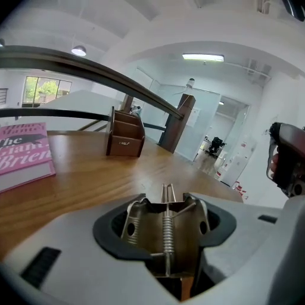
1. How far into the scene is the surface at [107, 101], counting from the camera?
1.74 meters
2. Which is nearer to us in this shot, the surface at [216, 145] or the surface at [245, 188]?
the surface at [245, 188]
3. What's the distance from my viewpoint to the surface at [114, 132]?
0.26 meters
